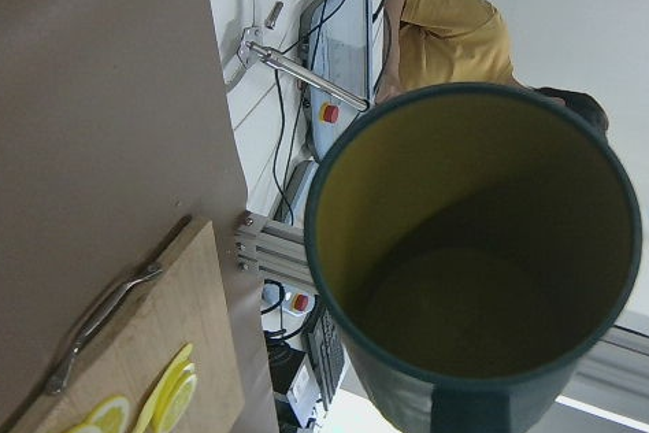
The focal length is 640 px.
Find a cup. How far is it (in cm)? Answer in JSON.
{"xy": [473, 236], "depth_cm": 20.7}
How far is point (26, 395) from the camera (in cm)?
41.5
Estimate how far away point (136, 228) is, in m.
0.481
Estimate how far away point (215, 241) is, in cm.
60.3
